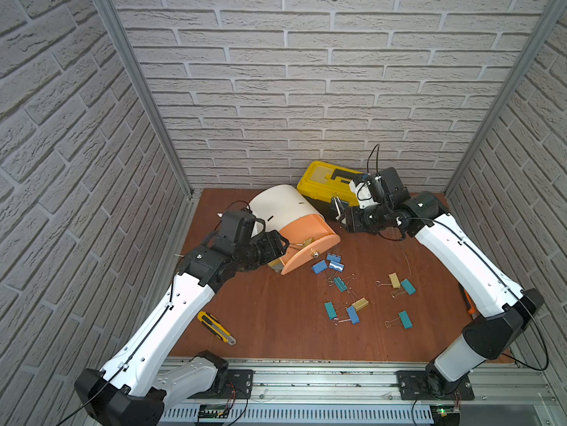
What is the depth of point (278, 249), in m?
0.642
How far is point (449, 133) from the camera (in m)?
1.046
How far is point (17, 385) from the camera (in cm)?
52.3
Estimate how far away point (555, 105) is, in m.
0.732
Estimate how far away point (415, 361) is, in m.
0.808
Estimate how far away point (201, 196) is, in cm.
121.7
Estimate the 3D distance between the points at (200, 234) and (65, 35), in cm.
68.5
